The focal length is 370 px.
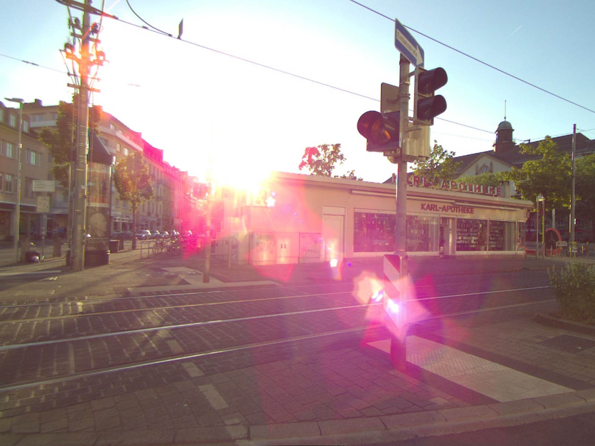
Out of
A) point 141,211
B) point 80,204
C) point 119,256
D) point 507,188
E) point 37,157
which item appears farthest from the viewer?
point 141,211

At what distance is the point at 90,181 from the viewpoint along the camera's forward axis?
1485 cm

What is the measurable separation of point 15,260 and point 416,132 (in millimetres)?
18688

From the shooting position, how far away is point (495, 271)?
15.3 meters

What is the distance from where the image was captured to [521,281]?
39.1 ft

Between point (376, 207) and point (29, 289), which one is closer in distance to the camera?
point (29, 289)

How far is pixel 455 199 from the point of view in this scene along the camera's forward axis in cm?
2291

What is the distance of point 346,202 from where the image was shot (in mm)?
18703

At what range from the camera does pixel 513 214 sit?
2610 cm

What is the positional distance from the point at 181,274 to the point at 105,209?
6.36 metres

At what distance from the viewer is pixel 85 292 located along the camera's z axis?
818cm

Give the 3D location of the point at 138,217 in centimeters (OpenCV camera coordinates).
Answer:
(-3304, -109, 7742)

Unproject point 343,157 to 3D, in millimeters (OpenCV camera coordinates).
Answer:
(4570, -6241, 36284)

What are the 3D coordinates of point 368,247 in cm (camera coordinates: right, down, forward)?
(410, 134, 2103)

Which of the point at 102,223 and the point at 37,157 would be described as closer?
the point at 102,223

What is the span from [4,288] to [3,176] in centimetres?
3778

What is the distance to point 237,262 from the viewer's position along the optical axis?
15631 mm

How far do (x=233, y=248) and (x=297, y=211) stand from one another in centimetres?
343

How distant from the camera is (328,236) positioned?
1838 centimetres

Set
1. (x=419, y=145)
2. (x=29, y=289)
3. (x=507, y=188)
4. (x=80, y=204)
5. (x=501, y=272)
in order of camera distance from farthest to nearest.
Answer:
(x=507, y=188) → (x=501, y=272) → (x=80, y=204) → (x=29, y=289) → (x=419, y=145)

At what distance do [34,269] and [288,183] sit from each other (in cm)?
1008

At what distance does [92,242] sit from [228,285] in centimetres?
826
